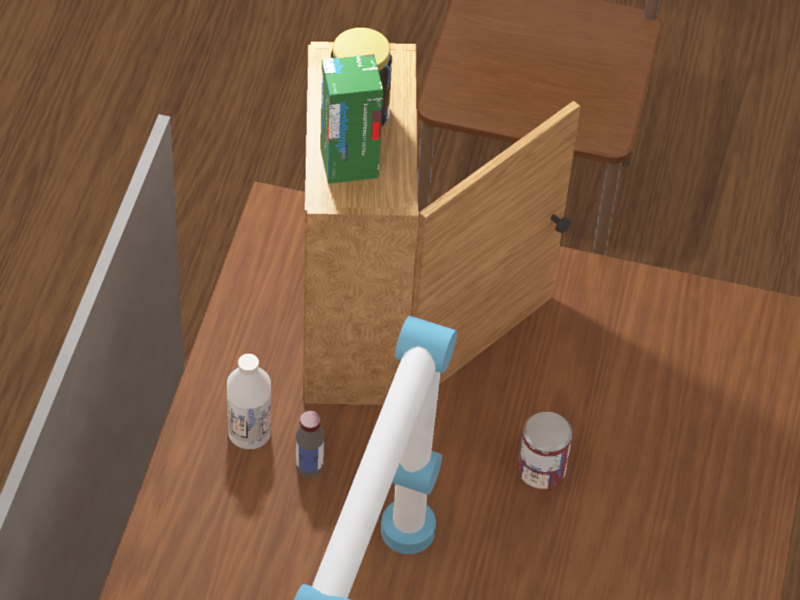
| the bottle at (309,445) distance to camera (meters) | 3.5 |
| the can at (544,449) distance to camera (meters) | 3.5 |
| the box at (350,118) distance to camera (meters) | 3.2 |
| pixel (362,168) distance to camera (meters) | 3.3 |
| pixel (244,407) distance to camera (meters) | 3.5 |
